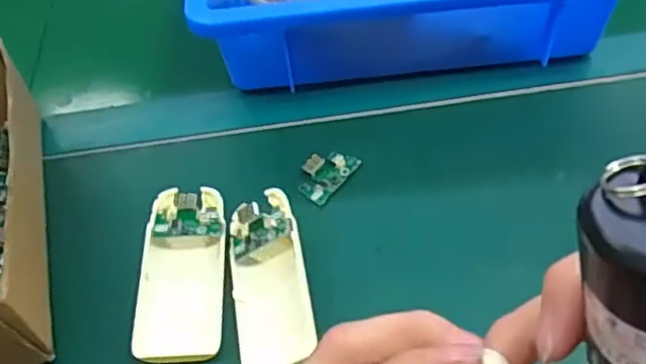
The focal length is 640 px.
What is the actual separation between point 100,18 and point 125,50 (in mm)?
103

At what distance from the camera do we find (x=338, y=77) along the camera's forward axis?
451mm

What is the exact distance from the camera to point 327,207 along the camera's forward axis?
1.288 feet

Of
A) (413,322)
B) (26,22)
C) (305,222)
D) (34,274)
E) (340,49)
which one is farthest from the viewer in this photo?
(26,22)

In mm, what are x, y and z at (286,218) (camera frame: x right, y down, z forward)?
(-20, 20, 354)

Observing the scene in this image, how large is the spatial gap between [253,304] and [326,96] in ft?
0.558

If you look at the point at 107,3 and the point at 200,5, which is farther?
the point at 107,3

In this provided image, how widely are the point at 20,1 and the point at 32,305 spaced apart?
1087 millimetres

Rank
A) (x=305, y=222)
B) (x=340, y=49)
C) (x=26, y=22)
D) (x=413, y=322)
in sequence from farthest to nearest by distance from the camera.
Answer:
(x=26, y=22) → (x=340, y=49) → (x=305, y=222) → (x=413, y=322)

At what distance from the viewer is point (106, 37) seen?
4.646 feet

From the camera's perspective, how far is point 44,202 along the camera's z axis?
16.05 inches

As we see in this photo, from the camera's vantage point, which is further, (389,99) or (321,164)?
(389,99)

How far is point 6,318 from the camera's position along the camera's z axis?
299 millimetres

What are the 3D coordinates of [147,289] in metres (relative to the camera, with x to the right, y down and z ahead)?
(-0.097, 0.059, 0.355)

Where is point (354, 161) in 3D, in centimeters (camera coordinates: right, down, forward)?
(2.0, -1.3, 40.8)

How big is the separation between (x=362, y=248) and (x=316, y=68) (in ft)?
0.440

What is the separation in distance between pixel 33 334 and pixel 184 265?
0.284ft

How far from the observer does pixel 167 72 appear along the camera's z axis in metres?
1.546

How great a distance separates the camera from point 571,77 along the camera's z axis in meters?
0.455

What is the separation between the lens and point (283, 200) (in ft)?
1.208

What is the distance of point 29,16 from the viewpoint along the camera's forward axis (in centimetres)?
127.5

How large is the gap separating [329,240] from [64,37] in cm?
116.9

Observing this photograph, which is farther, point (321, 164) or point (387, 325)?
point (321, 164)
